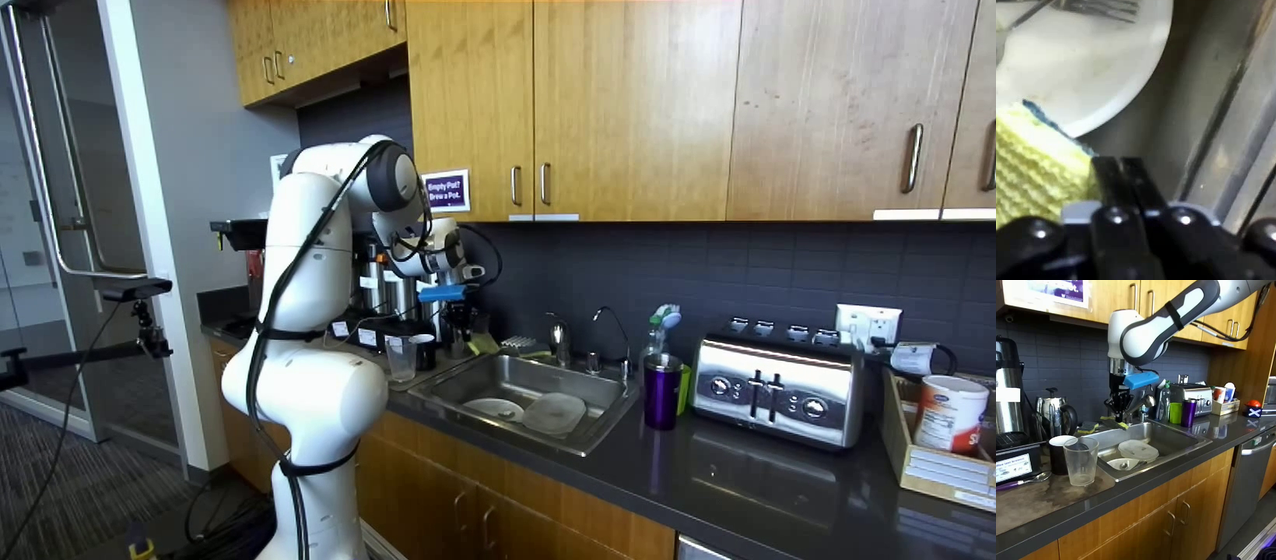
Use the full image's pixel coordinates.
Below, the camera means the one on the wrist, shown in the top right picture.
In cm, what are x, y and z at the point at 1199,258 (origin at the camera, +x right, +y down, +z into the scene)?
(1.2, 2.3, 11.1)

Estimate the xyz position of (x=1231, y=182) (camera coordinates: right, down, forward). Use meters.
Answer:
(0.052, 0.024, 0.326)

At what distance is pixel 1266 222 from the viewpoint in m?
0.132

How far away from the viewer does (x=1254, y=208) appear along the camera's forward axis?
1.095 feet

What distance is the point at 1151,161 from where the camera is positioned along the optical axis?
1.325 ft

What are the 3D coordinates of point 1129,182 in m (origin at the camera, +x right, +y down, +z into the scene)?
(-0.002, 0.012, 0.151)

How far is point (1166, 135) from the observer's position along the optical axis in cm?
38.6

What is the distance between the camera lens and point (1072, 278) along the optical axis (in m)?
0.123

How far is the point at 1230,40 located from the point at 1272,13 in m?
0.039

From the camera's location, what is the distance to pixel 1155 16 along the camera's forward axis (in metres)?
0.384

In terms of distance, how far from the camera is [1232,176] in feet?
1.063

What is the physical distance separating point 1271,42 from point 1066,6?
6.32 inches

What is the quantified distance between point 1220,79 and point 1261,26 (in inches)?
1.59

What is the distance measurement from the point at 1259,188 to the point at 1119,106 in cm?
12.5

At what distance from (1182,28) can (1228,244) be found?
286 mm

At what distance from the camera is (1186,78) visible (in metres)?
0.379

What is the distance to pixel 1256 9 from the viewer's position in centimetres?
29.6

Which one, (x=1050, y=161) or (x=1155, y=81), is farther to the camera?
(x=1155, y=81)

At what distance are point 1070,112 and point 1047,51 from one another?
5.0 cm
